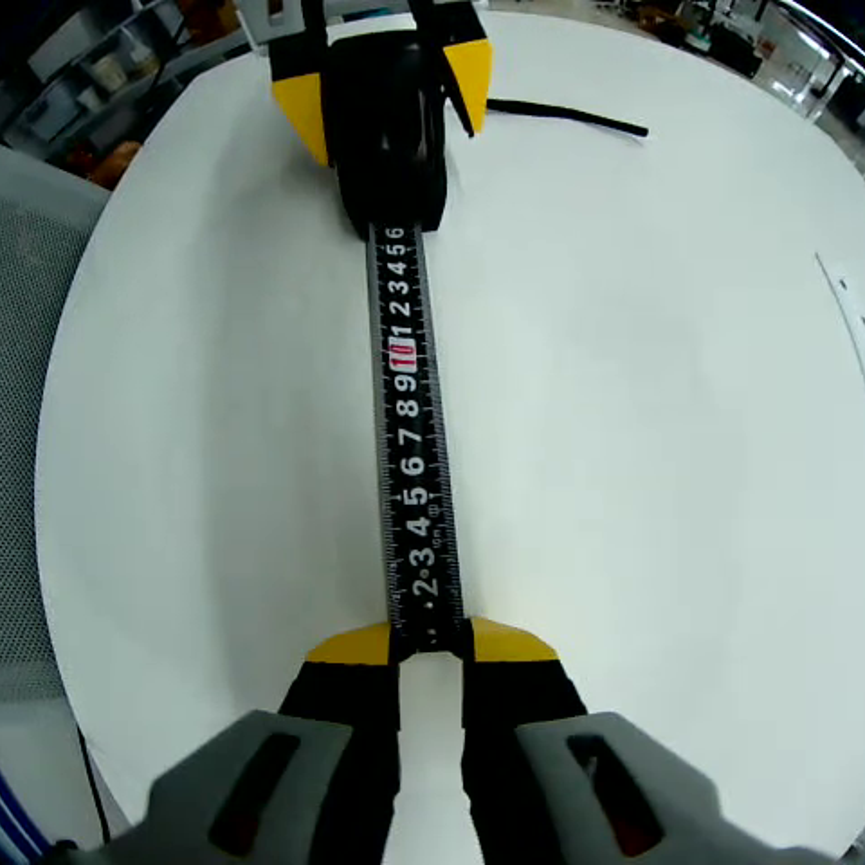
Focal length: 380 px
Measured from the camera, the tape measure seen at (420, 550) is 5 in away.
